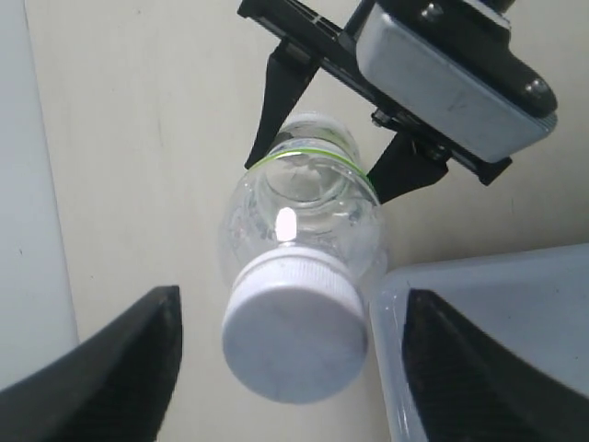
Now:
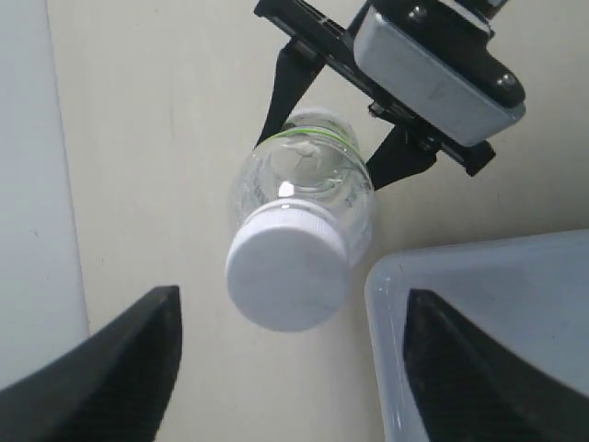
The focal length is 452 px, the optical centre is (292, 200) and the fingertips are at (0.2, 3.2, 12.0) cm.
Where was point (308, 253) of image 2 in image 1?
[316, 315]
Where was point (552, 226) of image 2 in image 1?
[574, 238]
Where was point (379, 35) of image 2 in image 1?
[388, 39]
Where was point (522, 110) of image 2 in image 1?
[553, 119]
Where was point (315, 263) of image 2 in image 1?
[324, 327]
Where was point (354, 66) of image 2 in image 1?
[356, 72]
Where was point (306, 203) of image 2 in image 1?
[311, 253]
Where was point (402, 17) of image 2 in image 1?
[414, 16]
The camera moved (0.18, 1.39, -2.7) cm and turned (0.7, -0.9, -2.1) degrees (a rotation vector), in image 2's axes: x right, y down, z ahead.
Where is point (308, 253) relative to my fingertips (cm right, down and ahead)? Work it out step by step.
Match in image 1: (316, 315)
Lens distortion: small
With the camera's turn undone = (316, 315) rotated by (-0.7, 0.9, 2.1) degrees = (319, 322)
Disparity in y = 322 - 253 = 69 px
Pixels from centre = 322 - 200 = 122 px
Depth = (focal length * move down - pixels from centre * move ahead) / disparity = (452 * 1.39 - 122 * (-2.7)) / 69 = (628.28 - (-329.4)) / 69 = 957.68 / 69 = 13.9 cm
Right of the camera = (x - centre x) * depth / focal length = (308 - 292) * 13.9 / 452 = 0.5 cm
Down from the camera = (y - centre y) * depth / focal length = (253 - 200) * 13.9 / 452 = 1.6 cm
Offset = (right, down, depth) - fingertips = (0.5, 1.6, 13.9) - (0.2, 3.2, 12.0) = (0.3, -1.6, 1.9) cm
Between the fingers? no
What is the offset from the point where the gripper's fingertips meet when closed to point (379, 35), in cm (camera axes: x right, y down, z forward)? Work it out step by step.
Match in image 1: (388, 39)
Lens distortion: small
With the camera's turn undone = (388, 39) rotated by (-0.7, 0.9, 2.1) degrees = (401, 48)
Disparity in x = 401 - 379 = 22 px
Pixels from centre = 401 - 292 = 109 px
Depth = (focal length * move right - pixels from centre * move ahead) / disparity = (452 * 0.18 - 109 * (-2.7)) / 22 = (81.36 - (-294.3)) / 22 = 375.66 / 22 = 17.1 cm
Right of the camera = (x - centre x) * depth / focal length = (379 - 292) * 17.1 / 452 = 3.3 cm
Down from the camera = (y - centre y) * depth / focal length = (35 - 200) * 17.1 / 452 = -6.2 cm
Offset = (right, down, depth) - fingertips = (3.3, -6.2, 17.1) - (0.2, 3.2, 12.0) = (3.1, -9.4, 5.1) cm
Between the fingers? no
